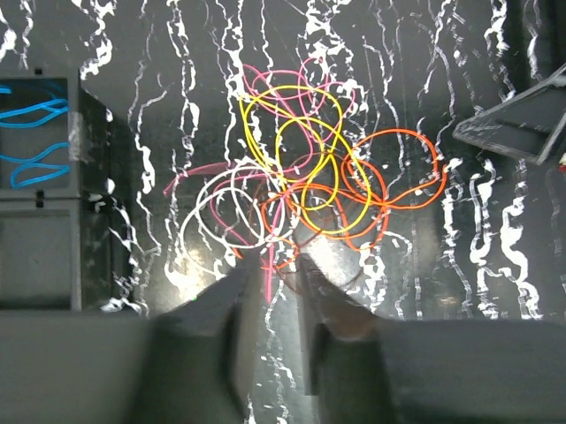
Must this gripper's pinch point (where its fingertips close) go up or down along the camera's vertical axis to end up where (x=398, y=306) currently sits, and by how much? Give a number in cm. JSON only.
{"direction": "down", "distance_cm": 8.4}

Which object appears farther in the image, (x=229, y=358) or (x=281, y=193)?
(x=281, y=193)

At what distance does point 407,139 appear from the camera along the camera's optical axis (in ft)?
1.308

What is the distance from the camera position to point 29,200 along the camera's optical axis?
30.4 cm

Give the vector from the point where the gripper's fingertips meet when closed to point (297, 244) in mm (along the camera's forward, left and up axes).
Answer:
(240, -17, -13)

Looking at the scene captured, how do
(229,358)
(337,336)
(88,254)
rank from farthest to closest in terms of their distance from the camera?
1. (88,254)
2. (229,358)
3. (337,336)

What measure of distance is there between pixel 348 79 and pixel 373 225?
0.563 ft

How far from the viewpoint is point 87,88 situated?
0.388m

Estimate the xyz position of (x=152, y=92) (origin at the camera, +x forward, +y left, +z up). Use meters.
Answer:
(0.390, 0.150, 0.140)

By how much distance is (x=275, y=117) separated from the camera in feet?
1.293

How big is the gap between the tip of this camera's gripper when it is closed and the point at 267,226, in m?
0.240

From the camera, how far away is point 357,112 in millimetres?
398

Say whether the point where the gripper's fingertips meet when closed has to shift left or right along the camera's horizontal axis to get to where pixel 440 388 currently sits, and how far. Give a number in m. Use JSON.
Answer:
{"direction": "right", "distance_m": 0.017}

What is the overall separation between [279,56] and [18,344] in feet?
1.361

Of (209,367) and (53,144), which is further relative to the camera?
(53,144)

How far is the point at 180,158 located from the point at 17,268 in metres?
0.215

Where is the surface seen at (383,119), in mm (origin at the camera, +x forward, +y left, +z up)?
(399, -115, 111)

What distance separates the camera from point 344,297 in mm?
98

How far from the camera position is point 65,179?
0.379 metres

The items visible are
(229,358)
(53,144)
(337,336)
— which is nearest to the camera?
(337,336)

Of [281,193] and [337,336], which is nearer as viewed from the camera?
[337,336]

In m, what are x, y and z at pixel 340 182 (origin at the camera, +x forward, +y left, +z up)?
(0.393, -0.064, 0.037)

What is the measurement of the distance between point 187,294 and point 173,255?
0.150ft

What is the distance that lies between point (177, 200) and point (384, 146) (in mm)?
244

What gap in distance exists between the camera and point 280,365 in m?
0.384

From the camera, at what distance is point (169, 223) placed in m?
0.385

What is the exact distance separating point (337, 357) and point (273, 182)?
33.9cm
